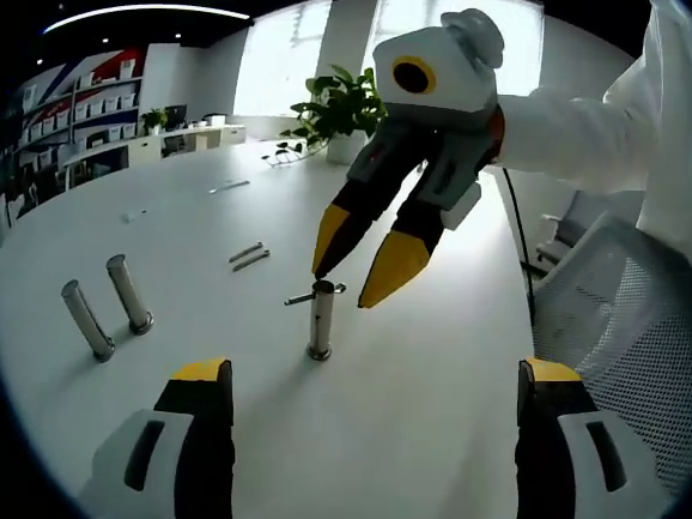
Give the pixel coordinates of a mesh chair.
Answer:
[642, 321]

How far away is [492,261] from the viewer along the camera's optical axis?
344 millimetres

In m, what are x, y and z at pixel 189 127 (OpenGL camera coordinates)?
(-2.225, 1.782, -2.672)

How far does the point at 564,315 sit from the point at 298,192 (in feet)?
1.623

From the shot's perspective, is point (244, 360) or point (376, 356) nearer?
point (244, 360)

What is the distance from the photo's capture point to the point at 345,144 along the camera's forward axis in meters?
0.764

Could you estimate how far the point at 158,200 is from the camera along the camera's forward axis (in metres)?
0.388

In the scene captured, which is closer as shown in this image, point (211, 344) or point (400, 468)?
point (400, 468)

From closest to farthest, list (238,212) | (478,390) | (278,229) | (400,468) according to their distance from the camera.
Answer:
(400,468) → (478,390) → (278,229) → (238,212)

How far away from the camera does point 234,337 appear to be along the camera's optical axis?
17.8 cm

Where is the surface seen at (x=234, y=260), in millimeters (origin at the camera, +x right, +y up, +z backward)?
(-126, -2, -264)

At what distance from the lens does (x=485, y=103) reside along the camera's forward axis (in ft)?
0.363

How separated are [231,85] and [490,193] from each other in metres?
4.360

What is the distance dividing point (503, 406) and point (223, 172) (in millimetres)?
717

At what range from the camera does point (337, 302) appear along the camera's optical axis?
0.231m

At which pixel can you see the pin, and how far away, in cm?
(320, 321), 15.8 cm

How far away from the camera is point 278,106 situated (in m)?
2.995

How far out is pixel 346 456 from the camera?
0.372 ft

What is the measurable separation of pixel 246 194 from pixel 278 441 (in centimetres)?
43.2
